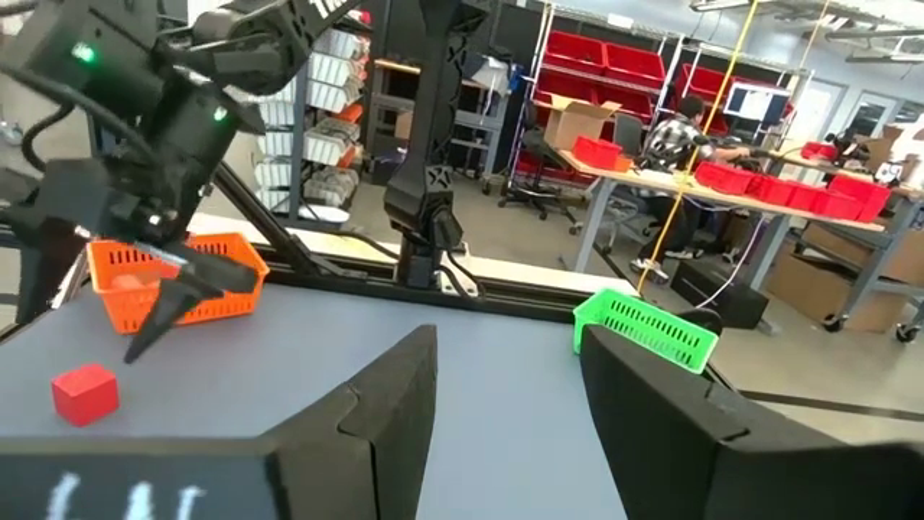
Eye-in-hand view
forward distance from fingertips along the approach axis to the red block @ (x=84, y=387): 18.8 cm
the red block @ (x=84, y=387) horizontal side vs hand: Left
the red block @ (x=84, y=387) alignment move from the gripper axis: Left: 28.9 cm, down: 15.0 cm
